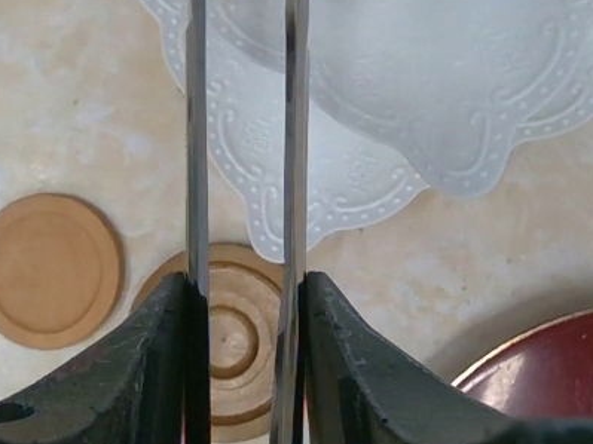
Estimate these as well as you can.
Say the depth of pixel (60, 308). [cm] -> 36.5 cm
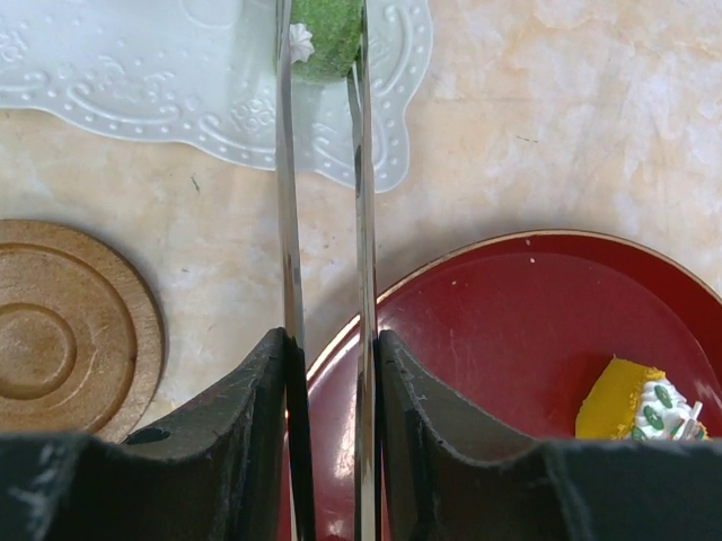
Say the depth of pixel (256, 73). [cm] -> 21.8 cm
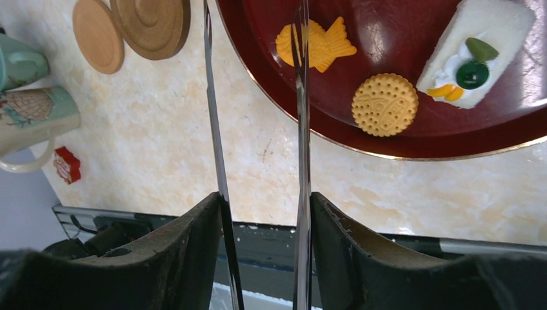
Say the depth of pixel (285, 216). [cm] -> 32.8 cm
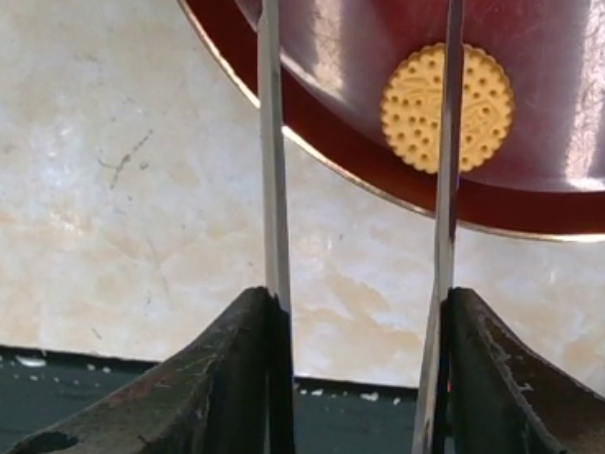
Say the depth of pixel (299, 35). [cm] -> 26.2 cm
